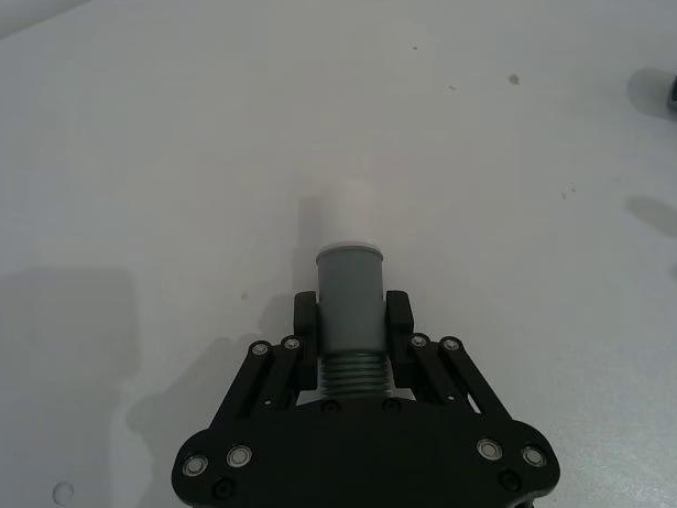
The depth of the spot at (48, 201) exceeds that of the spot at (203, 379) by 1.5 in.
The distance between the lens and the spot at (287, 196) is 8.0 in.
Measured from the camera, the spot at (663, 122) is 7.9 in away.
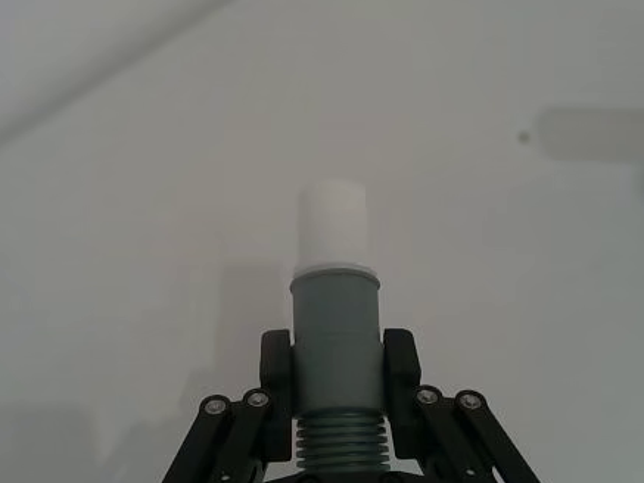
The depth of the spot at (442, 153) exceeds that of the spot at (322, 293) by 3.7 in.
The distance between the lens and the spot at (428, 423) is 5.4 in.
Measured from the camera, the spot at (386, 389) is 5.9 in away.
